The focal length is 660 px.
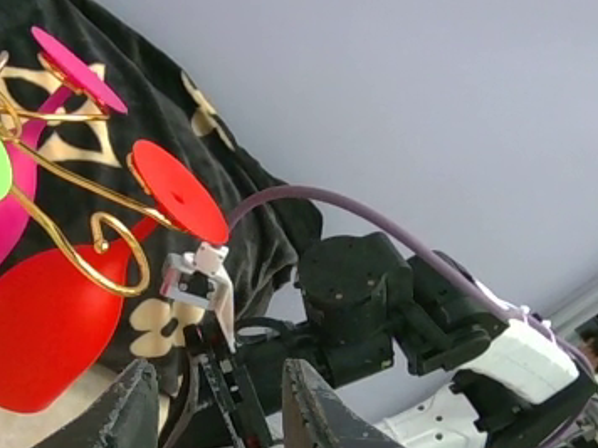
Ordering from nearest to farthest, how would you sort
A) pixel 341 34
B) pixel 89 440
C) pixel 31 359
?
pixel 89 440, pixel 31 359, pixel 341 34

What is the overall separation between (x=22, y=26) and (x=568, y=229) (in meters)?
0.708

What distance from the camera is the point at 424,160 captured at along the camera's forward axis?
0.850m

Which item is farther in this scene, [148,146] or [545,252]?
[545,252]

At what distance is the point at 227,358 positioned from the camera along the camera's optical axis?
445mm

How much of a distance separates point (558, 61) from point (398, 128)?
19.0 cm

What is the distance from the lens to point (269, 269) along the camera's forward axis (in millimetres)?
779

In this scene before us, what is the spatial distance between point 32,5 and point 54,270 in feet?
1.219

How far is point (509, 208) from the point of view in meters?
0.889

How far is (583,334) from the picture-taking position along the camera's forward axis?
3.411ft

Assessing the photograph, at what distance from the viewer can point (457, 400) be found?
67.3cm

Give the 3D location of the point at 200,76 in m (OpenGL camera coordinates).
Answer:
(-0.116, 0.171, -0.774)

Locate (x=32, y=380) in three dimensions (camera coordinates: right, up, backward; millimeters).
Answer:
(-158, -92, -367)

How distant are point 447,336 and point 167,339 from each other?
1.158 feet

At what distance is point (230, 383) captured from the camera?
450 millimetres

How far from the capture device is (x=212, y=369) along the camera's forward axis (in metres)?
0.444

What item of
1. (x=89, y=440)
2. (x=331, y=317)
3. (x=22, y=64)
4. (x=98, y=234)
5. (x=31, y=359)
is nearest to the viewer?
(x=89, y=440)

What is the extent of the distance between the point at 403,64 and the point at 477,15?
0.092 meters

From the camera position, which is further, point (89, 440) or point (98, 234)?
point (98, 234)

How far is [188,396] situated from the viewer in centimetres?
45.6

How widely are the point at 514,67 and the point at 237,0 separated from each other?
329 millimetres

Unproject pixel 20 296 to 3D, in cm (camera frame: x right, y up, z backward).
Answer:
(-16.2, -4.1, -36.4)

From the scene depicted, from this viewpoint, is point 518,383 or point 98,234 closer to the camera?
point 98,234
